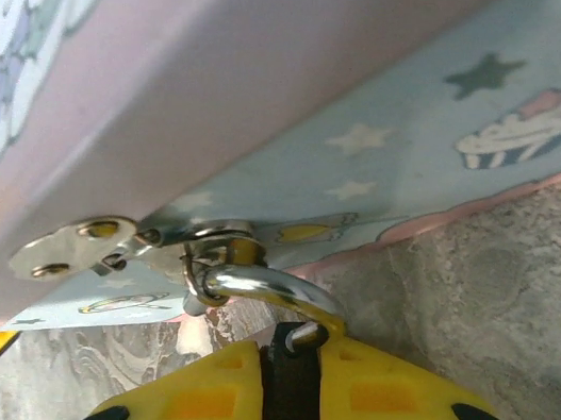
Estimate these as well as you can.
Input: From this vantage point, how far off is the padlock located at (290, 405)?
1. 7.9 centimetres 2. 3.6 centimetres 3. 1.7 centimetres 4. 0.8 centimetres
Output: 1.
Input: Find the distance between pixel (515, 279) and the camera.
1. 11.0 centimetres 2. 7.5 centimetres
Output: 2.
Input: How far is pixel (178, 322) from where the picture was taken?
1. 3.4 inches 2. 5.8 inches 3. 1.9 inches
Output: 2.
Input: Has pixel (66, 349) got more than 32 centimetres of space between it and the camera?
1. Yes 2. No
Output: 2.
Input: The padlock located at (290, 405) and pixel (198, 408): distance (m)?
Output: 0.018 metres.
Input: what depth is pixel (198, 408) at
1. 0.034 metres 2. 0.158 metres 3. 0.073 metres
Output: 3.
